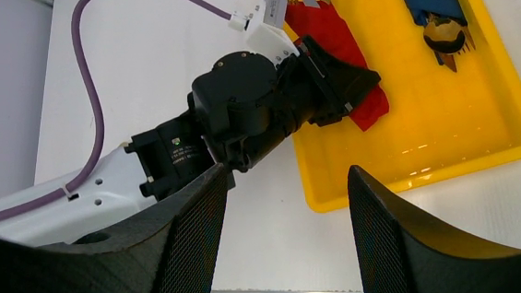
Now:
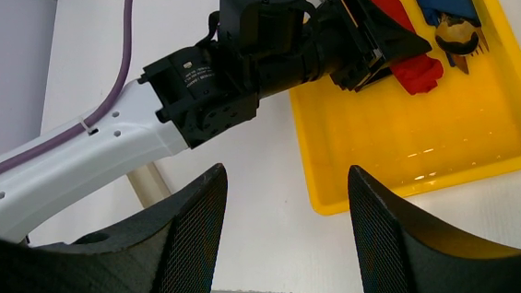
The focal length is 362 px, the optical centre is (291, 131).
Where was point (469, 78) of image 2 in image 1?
[457, 76]
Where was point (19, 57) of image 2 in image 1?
[16, 66]
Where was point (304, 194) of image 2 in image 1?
[301, 193]
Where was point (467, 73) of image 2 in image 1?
[455, 71]
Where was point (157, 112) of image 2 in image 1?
moved
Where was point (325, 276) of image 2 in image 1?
[323, 273]
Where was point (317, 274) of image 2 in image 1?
[315, 270]
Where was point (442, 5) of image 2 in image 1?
[428, 5]
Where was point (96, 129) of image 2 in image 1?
moved
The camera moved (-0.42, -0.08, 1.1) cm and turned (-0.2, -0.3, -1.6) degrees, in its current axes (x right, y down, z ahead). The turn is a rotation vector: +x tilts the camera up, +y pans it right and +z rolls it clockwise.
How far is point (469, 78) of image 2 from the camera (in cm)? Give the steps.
Match in image 1: (457, 76)
Lens distortion: small
With the camera's turn undone = (457, 76) rotated by (0.2, 0.3, 1.6) degrees = (461, 79)
Parallax in x = 461 - 469 = -8 px, too small to triangulate
Estimated depth ≈ 40.9 cm
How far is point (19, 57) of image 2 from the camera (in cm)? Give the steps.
Match in image 1: (16, 66)
Lens distortion: small
With the camera's turn undone = (16, 66) rotated by (0.2, 0.3, 1.6) degrees = (21, 57)
Parallax in x = 21 - 19 = 2 px, too small to triangulate
Estimated depth ≈ 85.1 cm
